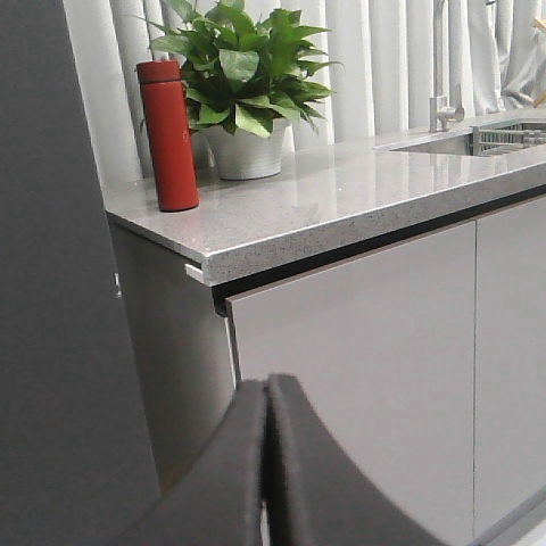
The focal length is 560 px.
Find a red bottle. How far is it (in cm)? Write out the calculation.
Location: (167, 137)
Opposite edges: (157, 61), (180, 210)
Apparent size = sqrt((180 - 157)**2 + (210 - 61)**2) = 151 px
Physical size ~ 22.4 cm
Depth = focal length * physical size / apparent size = 560 * 22.4 / 151 = 83.1 cm
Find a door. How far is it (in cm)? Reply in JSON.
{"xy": [3, 286], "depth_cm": 52.9}
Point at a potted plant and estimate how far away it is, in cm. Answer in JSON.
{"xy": [242, 80], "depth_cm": 94.3}
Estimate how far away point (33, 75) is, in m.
0.507
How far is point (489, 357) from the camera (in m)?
1.022
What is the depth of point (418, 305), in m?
0.885
